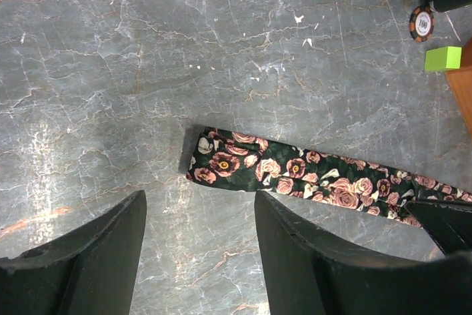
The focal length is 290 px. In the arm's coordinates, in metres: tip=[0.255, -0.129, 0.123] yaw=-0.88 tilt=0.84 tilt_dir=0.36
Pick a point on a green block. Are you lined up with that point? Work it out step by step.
Green block: at (443, 57)
Going straight down, the gripper lands at: (157, 169)
Offset right in the image ≈ 0.337 m
Offset up in the image ≈ 0.119 m
Image right, in the arm's axes = (cos(yaw), sin(yaw)) = (cos(-0.88), sin(-0.88)) = (0.637, -0.771)
Image up, in the arm's axes = (-sin(yaw), cos(yaw)) = (0.771, 0.637)
Move = offset right × image right + offset up × image up = 0.337 × (0.637, -0.771) + 0.119 × (0.771, 0.637) = (0.306, -0.184) m
New position = tip + move = (0.255, -0.129) + (0.306, -0.184) = (0.561, -0.313) m
Distance to move = √(0.306² + (-0.184)²) = 0.357 m
Lined up (within 0.02 m)? 0.357 ≥ 0.02, so no
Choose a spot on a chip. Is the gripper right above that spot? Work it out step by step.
Chip: at (422, 20)
Going straight down, the gripper lands at: (157, 169)
Offset right in the image ≈ 0.318 m
Offset up in the image ≈ 0.162 m
Image right, in the arm's axes = (cos(yaw), sin(yaw)) = (cos(-0.88), sin(-0.88)) = (0.637, -0.771)
Image up, in the arm's axes = (-sin(yaw), cos(yaw)) = (0.771, 0.637)
Move = offset right × image right + offset up × image up = 0.318 × (0.637, -0.771) + 0.162 × (0.771, 0.637) = (0.327, -0.142) m
New position = tip + move = (0.255, -0.129) + (0.327, -0.142) = (0.582, -0.271) m
Distance to move = √(0.327² + (-0.142)²) = 0.357 m
Lined up (within 0.02 m)? 0.357 ≥ 0.02, so no
